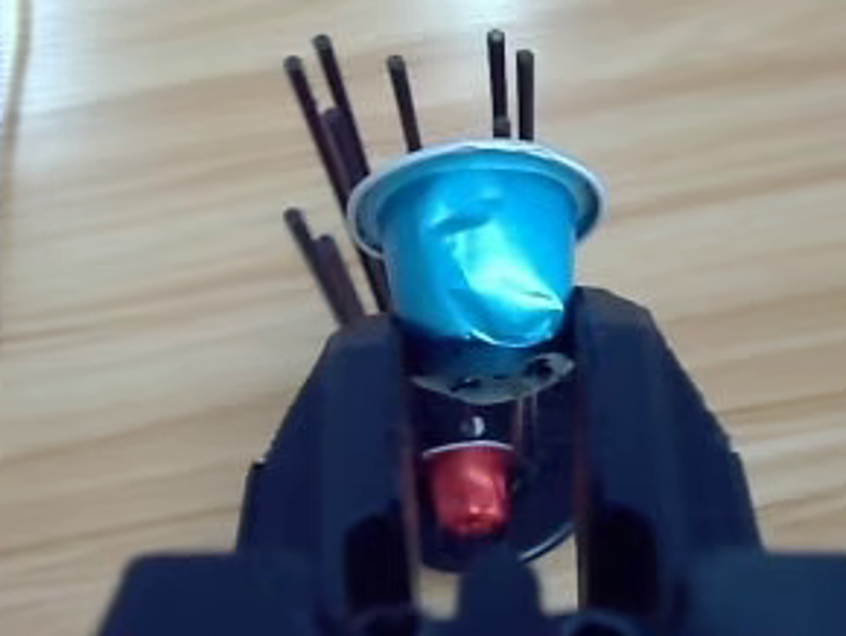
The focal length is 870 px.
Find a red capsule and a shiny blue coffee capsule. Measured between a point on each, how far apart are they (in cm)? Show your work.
Red capsule: at (465, 474), depth ≈ 29.6 cm
Shiny blue coffee capsule: at (474, 226), depth ≈ 11.1 cm
Offset across the image ≈ 5.8 cm
Depth offset = 29.6 − 11.1 = 18.5 cm
Total distance = √(offset across the image² + depth offset²) = √(5.8² + 18.5²) = 19.4 cm
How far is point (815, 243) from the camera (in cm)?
37.6
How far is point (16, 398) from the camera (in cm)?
35.9
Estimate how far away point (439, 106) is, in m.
0.408
